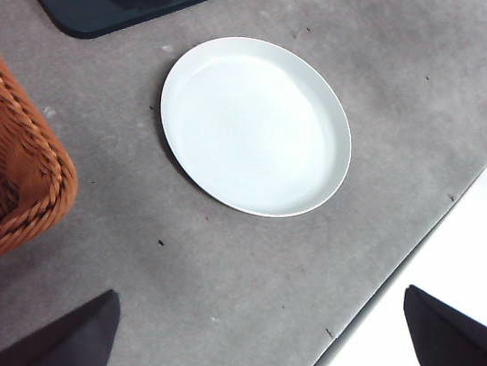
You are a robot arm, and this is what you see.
In reality, the plate is 7.4 inches wide.
